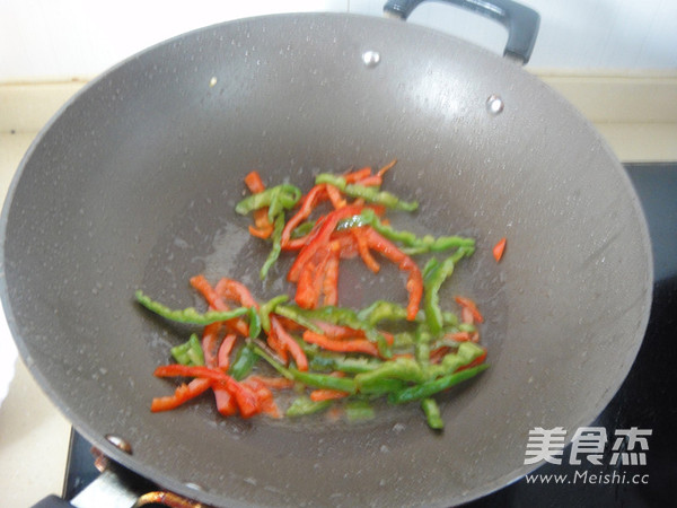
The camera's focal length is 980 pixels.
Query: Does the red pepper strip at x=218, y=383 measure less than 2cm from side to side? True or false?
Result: True
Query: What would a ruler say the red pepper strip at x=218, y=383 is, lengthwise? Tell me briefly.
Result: Estimated 4.8cm.
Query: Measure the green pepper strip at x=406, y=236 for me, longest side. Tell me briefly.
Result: 6.8cm end to end.
